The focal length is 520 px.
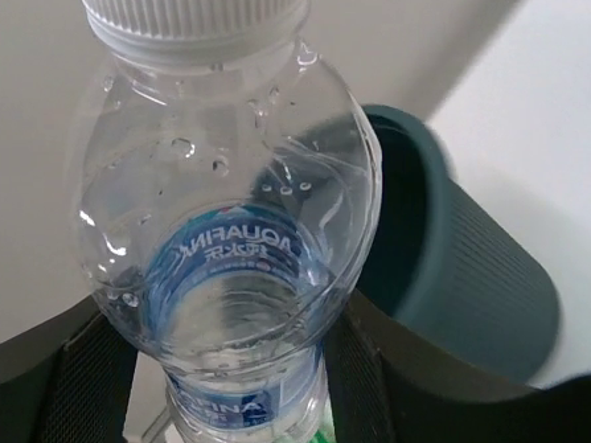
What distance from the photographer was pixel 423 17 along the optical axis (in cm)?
67.5

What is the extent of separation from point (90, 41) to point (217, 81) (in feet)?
1.634

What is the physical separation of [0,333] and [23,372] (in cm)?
69.5

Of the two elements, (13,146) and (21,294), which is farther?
(21,294)

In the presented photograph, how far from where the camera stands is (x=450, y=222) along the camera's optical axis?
326 mm

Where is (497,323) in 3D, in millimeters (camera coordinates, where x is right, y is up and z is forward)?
(152, -77, 402)

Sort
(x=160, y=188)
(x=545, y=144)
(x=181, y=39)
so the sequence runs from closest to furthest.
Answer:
(x=181, y=39)
(x=160, y=188)
(x=545, y=144)

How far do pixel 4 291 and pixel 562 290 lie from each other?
63.3 cm

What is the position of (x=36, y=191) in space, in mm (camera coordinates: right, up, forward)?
(-300, 35, 576)

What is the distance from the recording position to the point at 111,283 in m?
0.099

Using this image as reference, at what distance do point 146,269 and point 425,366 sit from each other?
5.2 cm

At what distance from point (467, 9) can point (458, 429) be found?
740mm

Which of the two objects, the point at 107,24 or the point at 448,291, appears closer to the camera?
the point at 107,24

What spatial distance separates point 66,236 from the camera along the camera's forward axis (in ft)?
2.036

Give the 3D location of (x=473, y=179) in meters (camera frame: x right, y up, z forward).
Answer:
(0.207, 0.050, 0.622)

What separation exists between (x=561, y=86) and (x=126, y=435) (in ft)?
2.822

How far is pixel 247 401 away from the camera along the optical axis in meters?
0.111

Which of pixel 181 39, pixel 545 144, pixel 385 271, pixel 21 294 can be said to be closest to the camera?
pixel 181 39

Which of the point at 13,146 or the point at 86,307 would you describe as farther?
the point at 13,146

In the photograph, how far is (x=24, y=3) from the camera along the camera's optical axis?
46.6cm

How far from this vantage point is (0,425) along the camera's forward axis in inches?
2.51

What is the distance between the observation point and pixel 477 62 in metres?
0.685

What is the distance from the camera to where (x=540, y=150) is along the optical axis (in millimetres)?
574
